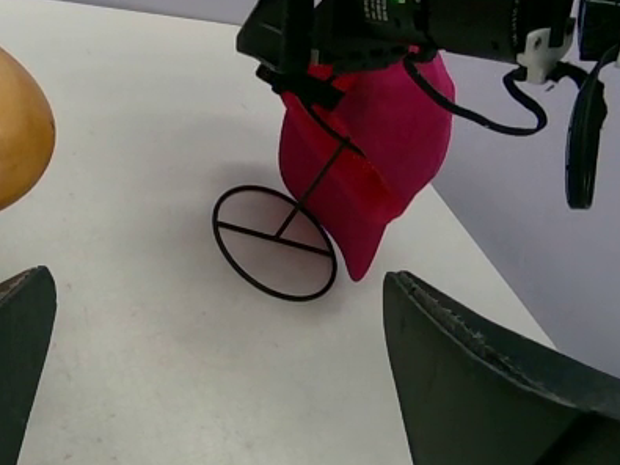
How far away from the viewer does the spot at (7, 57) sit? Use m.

Approximately 0.262 meters.

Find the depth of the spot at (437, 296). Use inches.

Approximately 4.9 inches.

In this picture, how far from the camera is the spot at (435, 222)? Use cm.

Approximately 83.5 centimeters.

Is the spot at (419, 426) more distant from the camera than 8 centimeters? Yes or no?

Yes.

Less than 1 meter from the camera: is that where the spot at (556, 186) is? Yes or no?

Yes.

